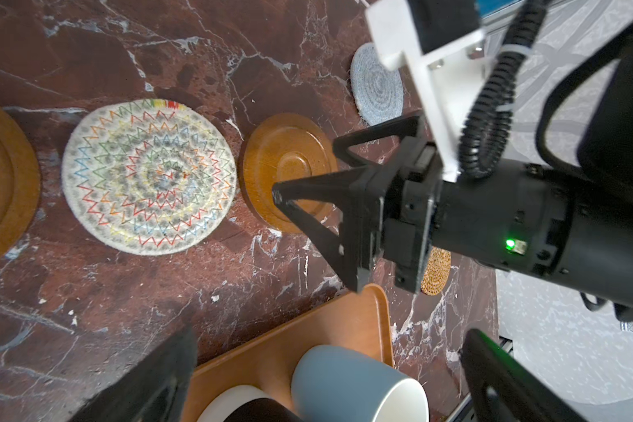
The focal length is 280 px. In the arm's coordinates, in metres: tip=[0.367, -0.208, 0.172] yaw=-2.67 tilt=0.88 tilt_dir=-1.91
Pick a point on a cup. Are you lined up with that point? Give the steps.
Cup: pixel (352, 395)
Spot straight below the gripper: (187, 275)
Error right in the image ≈ 0.097 m
Error up in the image ≈ -0.084 m
Image right, in the arm's axes = (cos(yaw), sin(yaw)) = (cos(-2.67), sin(-2.67)) = (-0.891, -0.454)
Image up, in the arm's axes = (-sin(yaw), cos(yaw)) = (0.454, -0.891)
Move = error right · image right + error up · image up = 0.097 · (-0.891, -0.454) + (-0.084) · (0.454, -0.891) = (-0.125, 0.031) m
New position = tip + move = (0.367, -0.208) + (-0.125, 0.031) = (0.242, -0.177) m
Length of the move = √((-0.125)² + 0.031²) = 0.129 m
Lined up (within 0.02 m)? 0.129 ≥ 0.02, so no
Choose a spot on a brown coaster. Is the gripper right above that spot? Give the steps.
Brown coaster: pixel (289, 148)
Spot straight below the gripper: (187, 275)
Error right in the image ≈ 0.084 m
Error up in the image ≈ 0.103 m
Image right, in the arm's axes = (cos(yaw), sin(yaw)) = (cos(-2.67), sin(-2.67)) = (-0.891, -0.454)
Image up, in the arm's axes = (-sin(yaw), cos(yaw)) = (0.454, -0.891)
Move = error right · image right + error up · image up = 0.084 · (-0.891, -0.454) + 0.103 · (0.454, -0.891) = (-0.028, -0.130) m
New position = tip + move = (0.367, -0.208) + (-0.028, -0.130) = (0.339, -0.338) m
Length of the move = √((-0.028)² + (-0.130)²) = 0.133 m
Lined up (within 0.02 m)? 0.133 ≥ 0.02, so no
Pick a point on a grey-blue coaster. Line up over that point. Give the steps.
Grey-blue coaster: pixel (376, 84)
Spot straight below the gripper: (187, 275)
Error right in the image ≈ 0.218 m
Error up in the image ≈ 0.202 m
Image right, in the arm's axes = (cos(yaw), sin(yaw)) = (cos(-2.67), sin(-2.67)) = (-0.891, -0.454)
Image up, in the arm's axes = (-sin(yaw), cos(yaw)) = (0.454, -0.891)
Move = error right · image right + error up · image up = 0.218 · (-0.891, -0.454) + 0.202 · (0.454, -0.891) = (-0.103, -0.279) m
New position = tip + move = (0.367, -0.208) + (-0.103, -0.279) = (0.264, -0.487) m
Length of the move = √((-0.103)² + (-0.279)²) = 0.297 m
Lined up to begin with (within 0.02 m)? 0.297 ≥ 0.02, so no
